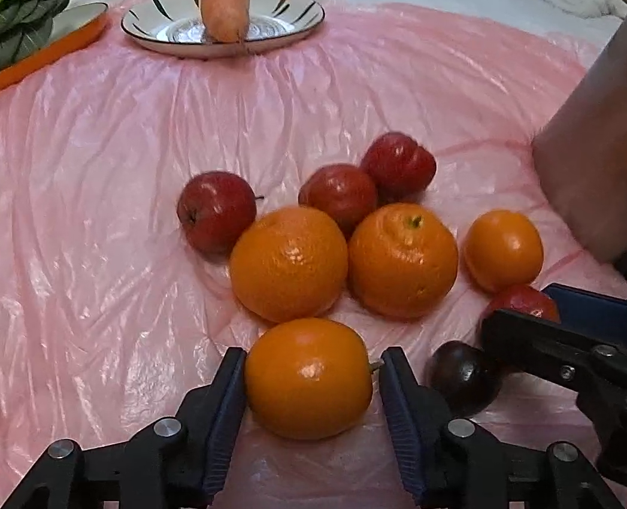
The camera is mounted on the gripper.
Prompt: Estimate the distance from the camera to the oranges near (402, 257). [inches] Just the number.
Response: 5.0

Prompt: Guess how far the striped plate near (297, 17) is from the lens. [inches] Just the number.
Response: 12.3

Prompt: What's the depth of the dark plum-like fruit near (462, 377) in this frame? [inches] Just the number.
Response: 4.3

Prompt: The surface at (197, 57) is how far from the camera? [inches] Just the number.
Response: 9.3

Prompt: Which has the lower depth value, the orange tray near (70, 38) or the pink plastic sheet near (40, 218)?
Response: pink plastic sheet

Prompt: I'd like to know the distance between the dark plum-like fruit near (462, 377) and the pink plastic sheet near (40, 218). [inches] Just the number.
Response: 7.1

